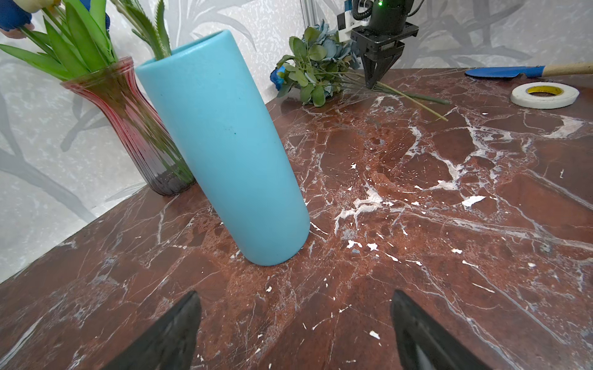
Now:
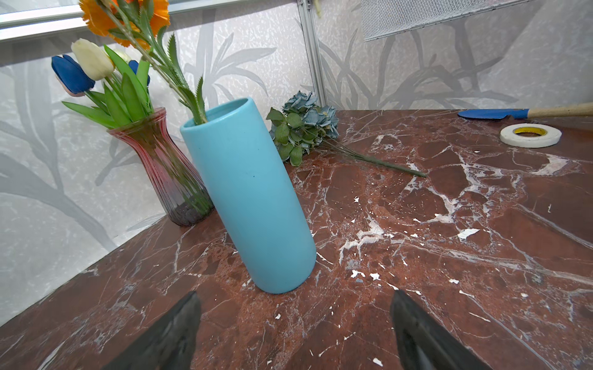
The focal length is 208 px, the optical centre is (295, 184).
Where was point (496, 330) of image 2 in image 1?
[500, 301]
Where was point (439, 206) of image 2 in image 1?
[443, 172]
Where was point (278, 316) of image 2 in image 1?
[269, 289]
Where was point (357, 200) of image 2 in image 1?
[354, 166]
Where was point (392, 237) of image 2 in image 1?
[391, 205]
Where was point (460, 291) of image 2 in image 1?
[464, 261]
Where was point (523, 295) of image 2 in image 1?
[531, 265]
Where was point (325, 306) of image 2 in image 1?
[319, 278]
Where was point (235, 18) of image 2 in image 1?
out of view
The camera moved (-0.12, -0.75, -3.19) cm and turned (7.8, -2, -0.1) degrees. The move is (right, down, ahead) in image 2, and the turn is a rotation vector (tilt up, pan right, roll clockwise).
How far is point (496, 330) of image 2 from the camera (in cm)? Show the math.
In image 1: (500, 301)
Lens distortion: small, but non-square pixels can throw off triangulation
Depth by eye ≈ 19.0 cm
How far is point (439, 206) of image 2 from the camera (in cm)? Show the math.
In image 1: (443, 172)
Lens distortion: small
Corrected for the turn = (443, 172) rotated by (-7.8, 2, 0.1) degrees = (454, 201)
Shift in x = 454 - 439 = 15 px
Pixels from centre = 454 - 295 = 159 px
Depth = (focal length · move right - pixels from centre · move ahead) / shift = (208 · (-0.12) - 159 · (-3.19)) / 15 = (-24.96 - (-507.21)) / 15 = 482.25 / 15 = 32.1 cm
